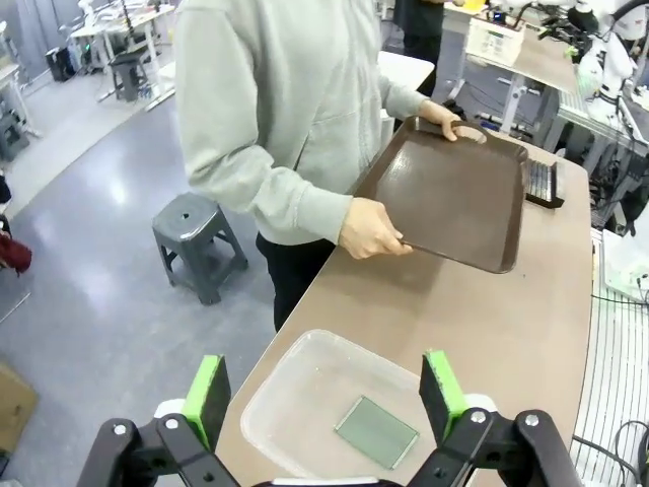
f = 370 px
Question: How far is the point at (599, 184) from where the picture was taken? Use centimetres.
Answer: 181.8 centimetres

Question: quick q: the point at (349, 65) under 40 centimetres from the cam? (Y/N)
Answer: N

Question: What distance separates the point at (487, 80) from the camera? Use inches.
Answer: 129.7 inches

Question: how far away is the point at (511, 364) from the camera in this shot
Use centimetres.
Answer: 60.3 centimetres

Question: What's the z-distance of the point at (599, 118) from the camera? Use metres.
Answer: 1.488 metres

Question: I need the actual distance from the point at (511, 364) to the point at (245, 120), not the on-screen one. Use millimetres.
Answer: 625 millimetres

